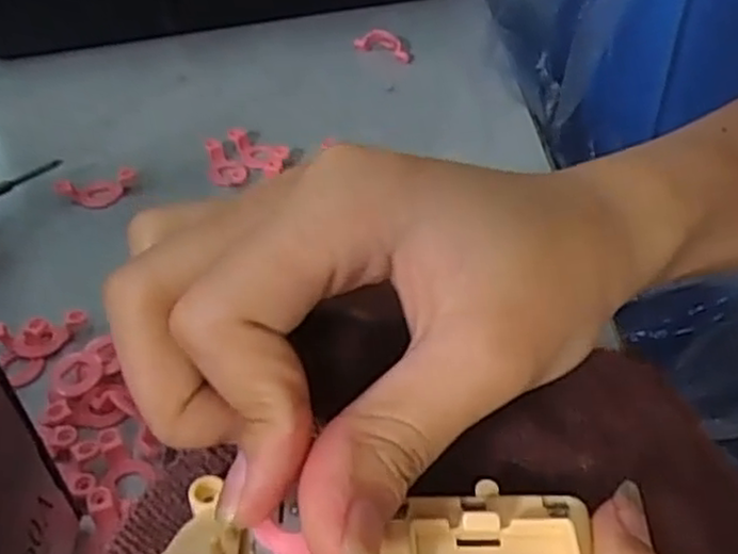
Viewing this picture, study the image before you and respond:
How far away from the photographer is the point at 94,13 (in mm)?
431

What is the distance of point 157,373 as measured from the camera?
0.485 ft

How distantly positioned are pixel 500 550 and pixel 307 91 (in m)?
0.316

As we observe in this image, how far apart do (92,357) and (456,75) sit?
0.236 metres

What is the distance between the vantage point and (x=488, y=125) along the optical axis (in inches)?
15.17

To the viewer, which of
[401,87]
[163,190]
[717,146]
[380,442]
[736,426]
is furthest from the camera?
[736,426]

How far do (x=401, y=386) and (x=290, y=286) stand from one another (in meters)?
0.029

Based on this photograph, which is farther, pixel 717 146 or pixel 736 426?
pixel 736 426

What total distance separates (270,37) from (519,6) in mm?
149

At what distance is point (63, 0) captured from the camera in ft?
1.383

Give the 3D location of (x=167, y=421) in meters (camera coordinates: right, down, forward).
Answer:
(-0.039, 0.028, 0.150)

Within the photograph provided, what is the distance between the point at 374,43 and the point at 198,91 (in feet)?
0.330

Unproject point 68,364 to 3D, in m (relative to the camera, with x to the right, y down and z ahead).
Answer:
(-0.101, 0.030, 0.262)

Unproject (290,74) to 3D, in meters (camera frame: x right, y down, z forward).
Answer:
(-0.043, -0.113, 0.431)

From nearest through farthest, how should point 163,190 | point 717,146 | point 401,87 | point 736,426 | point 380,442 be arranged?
point 380,442
point 717,146
point 163,190
point 401,87
point 736,426

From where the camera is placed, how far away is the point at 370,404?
0.480 ft

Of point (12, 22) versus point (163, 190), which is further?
point (12, 22)

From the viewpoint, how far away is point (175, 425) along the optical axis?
15.0cm

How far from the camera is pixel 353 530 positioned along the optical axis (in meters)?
0.130

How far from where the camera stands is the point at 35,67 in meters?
0.439

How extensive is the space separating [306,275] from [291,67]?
1.047 feet

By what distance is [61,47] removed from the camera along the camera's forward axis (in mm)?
448

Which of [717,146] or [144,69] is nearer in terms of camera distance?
[717,146]
